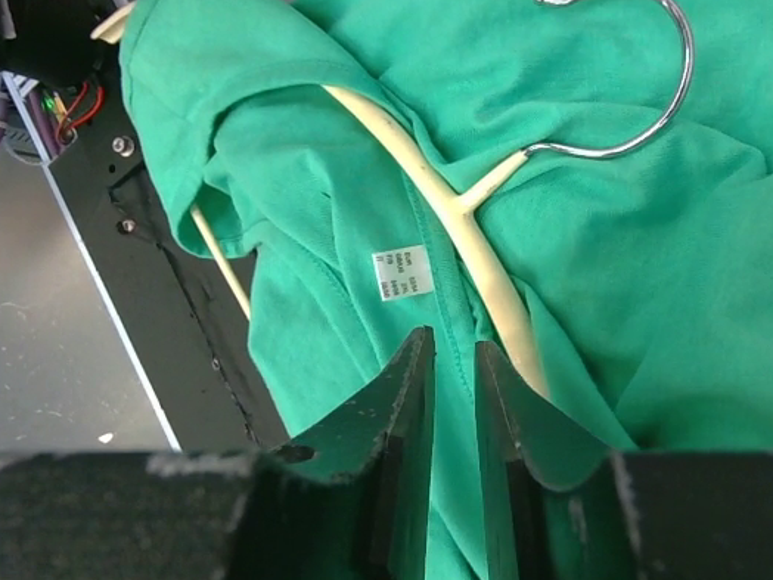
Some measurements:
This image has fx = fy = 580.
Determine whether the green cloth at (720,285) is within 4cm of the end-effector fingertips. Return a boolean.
False
